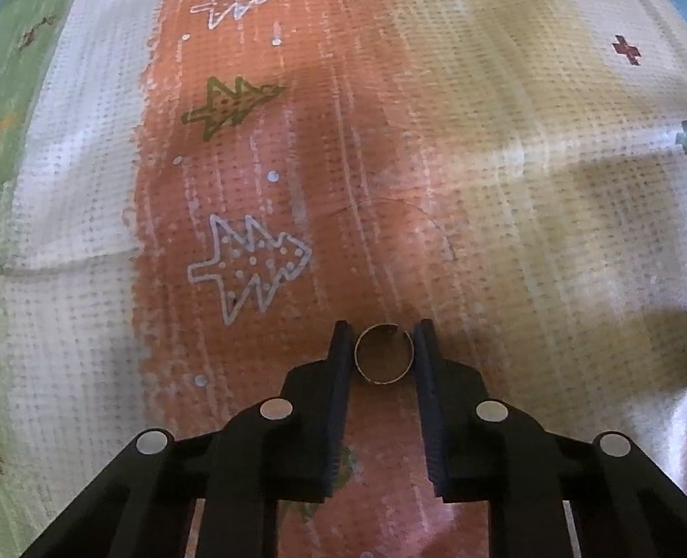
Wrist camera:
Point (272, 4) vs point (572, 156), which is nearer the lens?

Point (572, 156).

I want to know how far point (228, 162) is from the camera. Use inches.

5.3in.

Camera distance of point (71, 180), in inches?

5.3in.

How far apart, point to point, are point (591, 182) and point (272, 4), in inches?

6.3in.

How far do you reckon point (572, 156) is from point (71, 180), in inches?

7.7in.

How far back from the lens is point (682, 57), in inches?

5.5in.

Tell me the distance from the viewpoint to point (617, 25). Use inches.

5.7in.

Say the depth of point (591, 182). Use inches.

5.0in.

